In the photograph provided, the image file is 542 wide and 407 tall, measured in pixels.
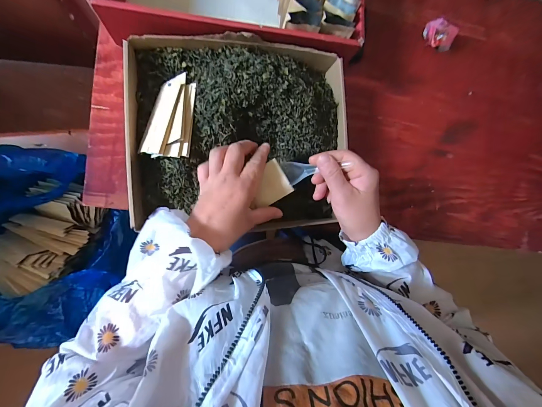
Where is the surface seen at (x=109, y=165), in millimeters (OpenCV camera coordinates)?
(-262, -62, 423)

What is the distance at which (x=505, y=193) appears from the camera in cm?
57.5

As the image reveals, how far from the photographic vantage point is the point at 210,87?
0.365 m

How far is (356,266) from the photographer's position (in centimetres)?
35.8

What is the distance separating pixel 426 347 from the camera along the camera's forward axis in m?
0.218

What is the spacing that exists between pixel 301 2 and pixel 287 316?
421mm

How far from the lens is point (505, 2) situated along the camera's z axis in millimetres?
600

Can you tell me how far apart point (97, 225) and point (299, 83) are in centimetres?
46.4

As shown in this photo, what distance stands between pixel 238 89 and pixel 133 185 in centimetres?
19.7

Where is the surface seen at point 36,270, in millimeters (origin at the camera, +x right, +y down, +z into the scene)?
(-415, 118, 461)

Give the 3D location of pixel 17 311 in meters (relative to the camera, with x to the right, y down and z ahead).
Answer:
(-0.419, 0.178, 0.430)

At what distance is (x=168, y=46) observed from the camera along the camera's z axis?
38.4 cm

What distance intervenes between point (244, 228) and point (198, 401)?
176mm

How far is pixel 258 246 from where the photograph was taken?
465mm

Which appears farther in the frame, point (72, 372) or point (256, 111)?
point (256, 111)

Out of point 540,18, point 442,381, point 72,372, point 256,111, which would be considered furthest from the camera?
point 540,18

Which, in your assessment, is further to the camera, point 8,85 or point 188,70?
point 8,85

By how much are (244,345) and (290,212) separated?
0.255 meters

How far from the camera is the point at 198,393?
195 millimetres

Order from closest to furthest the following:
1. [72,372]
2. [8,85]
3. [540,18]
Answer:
[72,372] → [540,18] → [8,85]

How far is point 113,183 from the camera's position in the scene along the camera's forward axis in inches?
16.72

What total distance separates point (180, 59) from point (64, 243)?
39.2 cm

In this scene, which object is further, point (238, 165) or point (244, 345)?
point (238, 165)
